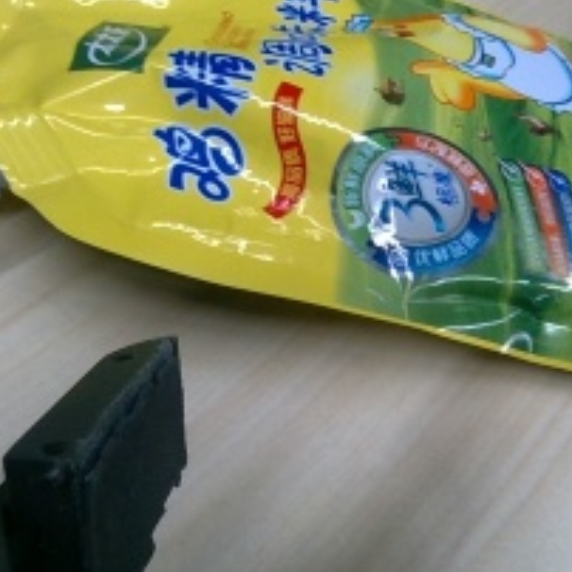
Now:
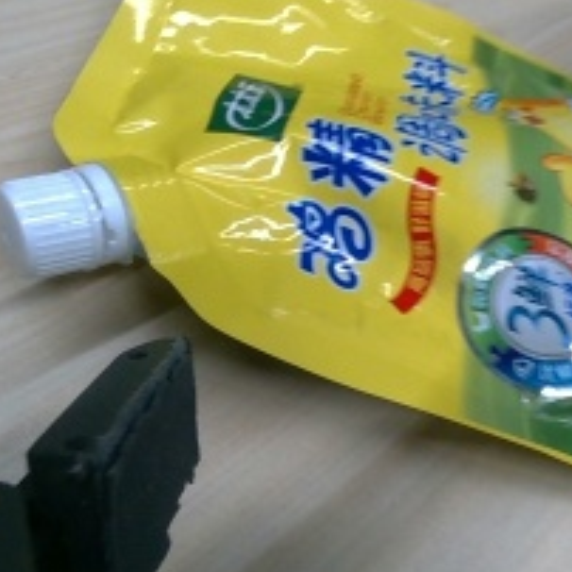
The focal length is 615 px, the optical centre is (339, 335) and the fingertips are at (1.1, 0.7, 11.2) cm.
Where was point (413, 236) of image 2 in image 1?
[281, 146]
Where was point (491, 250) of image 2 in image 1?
[359, 150]
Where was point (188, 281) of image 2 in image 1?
[51, 204]
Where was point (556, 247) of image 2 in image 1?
[425, 142]
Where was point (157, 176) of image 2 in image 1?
[15, 114]
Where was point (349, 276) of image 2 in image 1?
[220, 189]
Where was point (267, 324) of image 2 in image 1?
[135, 235]
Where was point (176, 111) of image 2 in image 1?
[40, 57]
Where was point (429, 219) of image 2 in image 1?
[294, 128]
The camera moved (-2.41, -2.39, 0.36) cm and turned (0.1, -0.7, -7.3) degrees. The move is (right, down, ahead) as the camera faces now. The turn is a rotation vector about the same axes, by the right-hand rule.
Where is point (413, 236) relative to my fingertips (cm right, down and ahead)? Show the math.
Same point in image 1: (281, 146)
Lens distortion: small
Without the rotation = (281, 146) rotated by (-0.1, 0.7, 7.3) degrees = (313, 142)
Parallax in x = 313 − 413 = -100 px
Pixels from centre = 313 − 339 = -26 px
Depth = (focal length × move right − pixels from centre × move ahead) ÷ parallax = (615 × (-2.41) − (-26) × 0.36) ÷ (-100) = (-1482.15 − (-9.36)) ÷ (-100) = -1472.79 ÷ (-100) = 14.7 cm
Right of the camera = (x − centre x) × depth ÷ focal length = (413 − 339) × 14.7 ÷ 615 = 1.8 cm
Down from the camera = (y − centre y) × depth ÷ focal length = (236 − 335) × 14.7 ÷ 615 = -2.4 cm
Offset = (right, down, depth) − fingertips = (1.8, -2.4, 14.7) − (1.1, 0.7, 11.2) = (0.7, -3.1, 3.5) cm
Would closing now pinch that exact spot? no
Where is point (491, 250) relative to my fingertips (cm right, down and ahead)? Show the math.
Same point in image 1: (359, 150)
Lens distortion: small
Without the rotation = (359, 150) rotated by (-0.1, 0.7, 7.3) degrees = (390, 156)
Parallax in x = 390 − 491 = -101 px
Pixels from centre = 390 − 339 = 51 px
Depth = (focal length × move right − pixels from centre × move ahead) ÷ parallax = (615 × (-2.41) − 51 × 0.36) ÷ (-101) = (-1482.15 − 18.36) ÷ (-101) = -1500.51 ÷ (-101) = 14.9 cm
Right of the camera = (x − centre x) × depth ÷ focal length = (491 − 339) × 14.9 ÷ 615 = 3.7 cm
Down from the camera = (y − centre y) × depth ÷ focal length = (250 − 335) × 14.9 ÷ 615 = -2.1 cm
Offset = (right, down, depth) − fingertips = (3.7, -2.1, 14.9) − (1.1, 0.7, 11.2) = (2.6, -2.8, 3.7) cm
Would closing now pinch that exact spot? no
